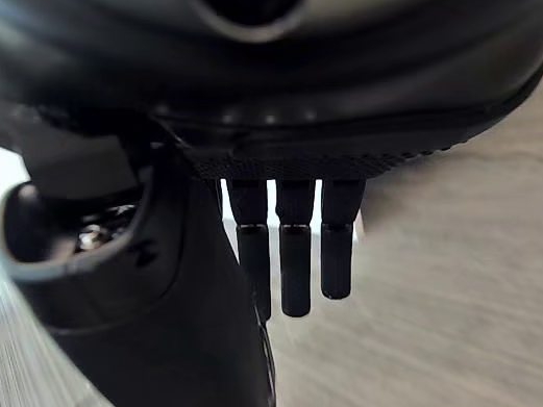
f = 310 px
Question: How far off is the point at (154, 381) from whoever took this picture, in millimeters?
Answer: about 63 millimeters

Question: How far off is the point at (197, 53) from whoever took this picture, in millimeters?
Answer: about 47 millimeters

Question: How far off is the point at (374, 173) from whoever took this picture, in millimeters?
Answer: about 85 millimeters

